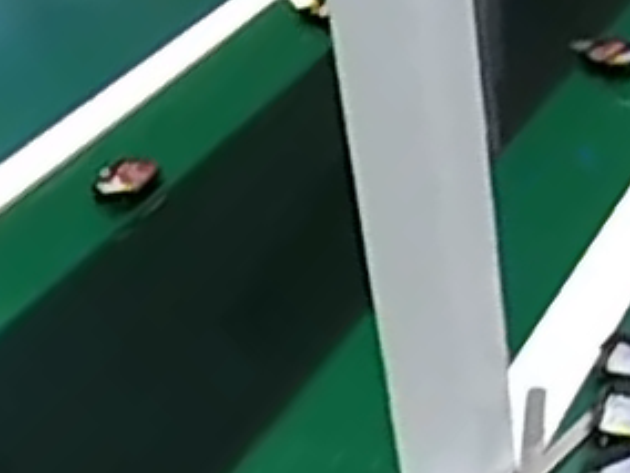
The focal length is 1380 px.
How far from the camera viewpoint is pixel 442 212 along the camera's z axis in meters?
0.533

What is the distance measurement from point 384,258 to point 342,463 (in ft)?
0.468

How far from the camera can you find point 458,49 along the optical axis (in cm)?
51.3

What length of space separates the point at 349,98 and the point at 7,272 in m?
0.382

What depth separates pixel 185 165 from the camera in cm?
95.0

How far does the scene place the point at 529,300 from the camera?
1076mm

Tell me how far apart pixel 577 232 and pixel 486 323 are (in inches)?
19.23

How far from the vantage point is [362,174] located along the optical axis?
1.736ft

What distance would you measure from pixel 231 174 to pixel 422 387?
0.395 m

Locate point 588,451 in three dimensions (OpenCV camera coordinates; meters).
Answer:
(0.124, 0.097, 0.618)

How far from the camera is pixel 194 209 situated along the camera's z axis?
0.974 meters

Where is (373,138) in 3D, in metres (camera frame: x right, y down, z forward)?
(0.022, -0.036, 0.518)

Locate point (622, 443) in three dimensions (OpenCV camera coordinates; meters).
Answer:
(0.138, 0.093, 0.615)

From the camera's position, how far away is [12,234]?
875mm

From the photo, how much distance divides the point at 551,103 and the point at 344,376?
0.395 m

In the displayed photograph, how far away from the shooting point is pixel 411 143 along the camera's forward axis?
0.517 m

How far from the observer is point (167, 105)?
0.932 metres

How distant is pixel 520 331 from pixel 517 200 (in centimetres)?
11.3
